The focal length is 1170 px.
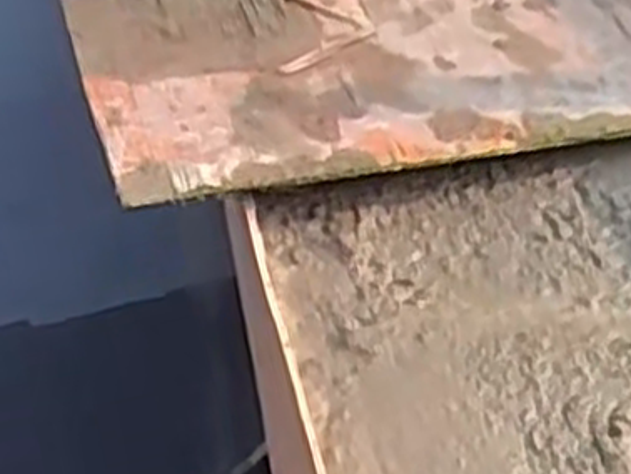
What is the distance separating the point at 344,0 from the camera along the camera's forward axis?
1.233 metres

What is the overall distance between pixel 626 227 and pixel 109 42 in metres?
0.524

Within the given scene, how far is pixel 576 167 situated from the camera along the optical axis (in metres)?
1.091

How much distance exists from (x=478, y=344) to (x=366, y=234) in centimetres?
15.7

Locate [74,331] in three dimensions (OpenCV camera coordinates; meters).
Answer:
(-0.508, 0.200, 2.510)

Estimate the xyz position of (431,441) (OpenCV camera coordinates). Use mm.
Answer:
(85, 150, 851)

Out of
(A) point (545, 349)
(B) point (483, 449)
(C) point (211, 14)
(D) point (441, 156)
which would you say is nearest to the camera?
(B) point (483, 449)

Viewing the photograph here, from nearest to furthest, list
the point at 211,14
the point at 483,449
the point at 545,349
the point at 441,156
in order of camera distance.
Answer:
1. the point at 483,449
2. the point at 545,349
3. the point at 441,156
4. the point at 211,14

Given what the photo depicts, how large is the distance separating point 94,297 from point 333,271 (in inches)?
53.48

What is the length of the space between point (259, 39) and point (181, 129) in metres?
0.176

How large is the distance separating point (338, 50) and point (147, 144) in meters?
0.241

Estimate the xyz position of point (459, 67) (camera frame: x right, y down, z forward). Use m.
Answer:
(0.142, -0.166, 1.152)

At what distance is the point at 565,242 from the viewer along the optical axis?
3.394 feet

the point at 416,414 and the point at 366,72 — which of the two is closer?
the point at 416,414

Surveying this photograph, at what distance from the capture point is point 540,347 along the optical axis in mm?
931

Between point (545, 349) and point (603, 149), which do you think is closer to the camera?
point (545, 349)

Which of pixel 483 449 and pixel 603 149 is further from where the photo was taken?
pixel 603 149

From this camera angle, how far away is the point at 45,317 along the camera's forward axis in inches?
91.99

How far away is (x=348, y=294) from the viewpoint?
0.990m

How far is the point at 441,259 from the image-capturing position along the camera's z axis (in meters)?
1.021

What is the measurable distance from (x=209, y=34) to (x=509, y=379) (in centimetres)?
48.4

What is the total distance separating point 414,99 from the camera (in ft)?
3.592

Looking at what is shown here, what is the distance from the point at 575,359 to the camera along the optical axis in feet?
2.995
